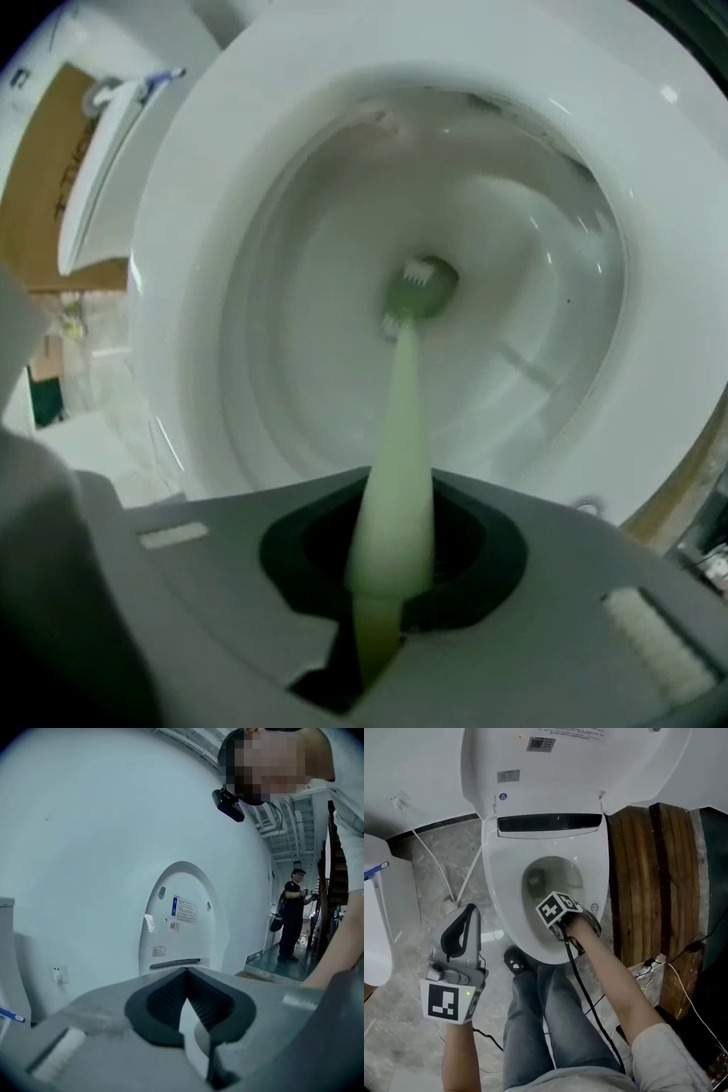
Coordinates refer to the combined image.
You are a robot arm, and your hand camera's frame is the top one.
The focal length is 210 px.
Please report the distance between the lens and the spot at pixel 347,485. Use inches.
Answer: Measured from the camera, the spot at pixel 347,485 is 3.2 inches away.
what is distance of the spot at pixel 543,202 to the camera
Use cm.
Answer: From where the picture was taken, the spot at pixel 543,202 is about 14.0 centimeters away.
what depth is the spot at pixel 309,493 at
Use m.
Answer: The distance between the lens and the spot at pixel 309,493 is 0.073 meters.
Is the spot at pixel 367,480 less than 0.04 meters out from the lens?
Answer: no
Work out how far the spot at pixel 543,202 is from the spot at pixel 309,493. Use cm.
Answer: Going straight from the spot at pixel 543,202 to the spot at pixel 309,493 covers 30.4 centimeters.
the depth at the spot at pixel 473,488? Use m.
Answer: The spot at pixel 473,488 appears at a camera distance of 0.072 meters.
